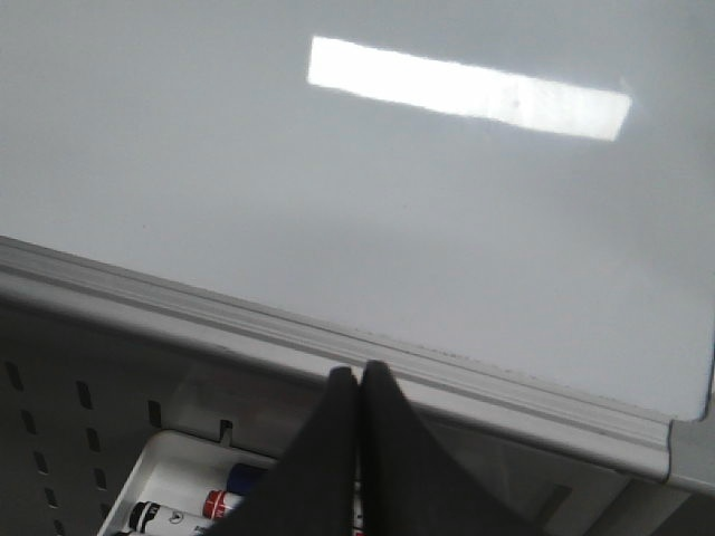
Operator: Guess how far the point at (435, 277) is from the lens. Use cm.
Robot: 20.9 centimeters
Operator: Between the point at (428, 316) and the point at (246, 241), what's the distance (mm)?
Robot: 75 millimeters
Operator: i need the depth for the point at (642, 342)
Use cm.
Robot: 20.6 centimeters
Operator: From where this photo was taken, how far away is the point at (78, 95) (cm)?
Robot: 21.9 centimeters
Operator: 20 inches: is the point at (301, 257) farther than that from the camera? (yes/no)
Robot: No
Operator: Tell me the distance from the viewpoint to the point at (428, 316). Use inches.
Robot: 8.1 inches
